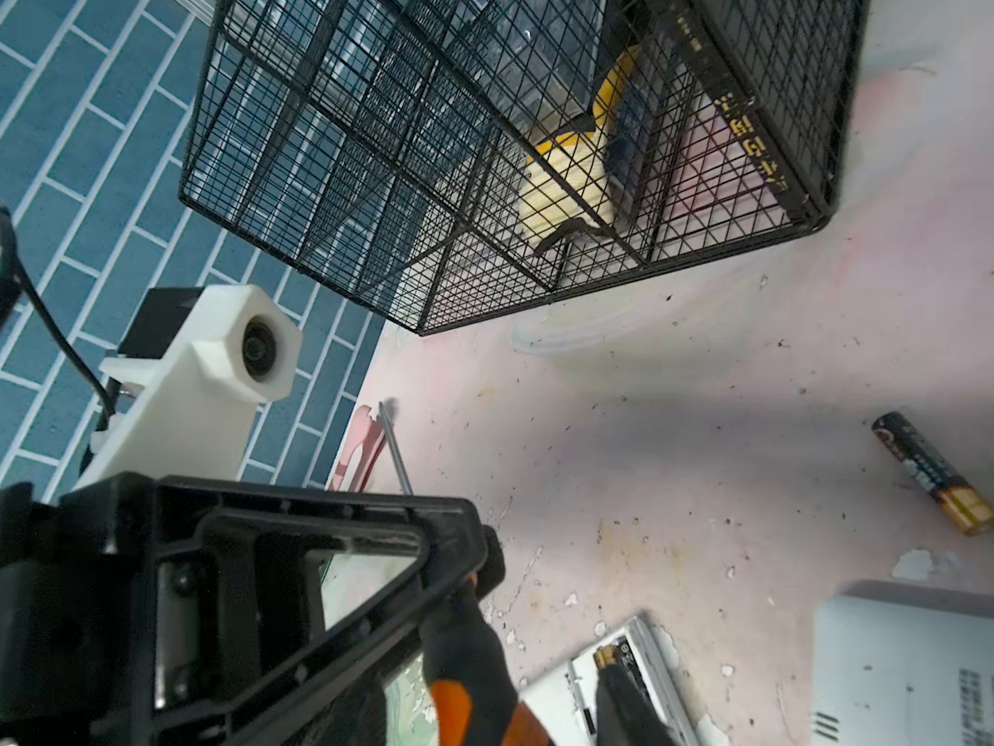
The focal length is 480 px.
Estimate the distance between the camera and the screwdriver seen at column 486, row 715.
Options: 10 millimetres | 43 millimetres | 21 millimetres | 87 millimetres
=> 87 millimetres
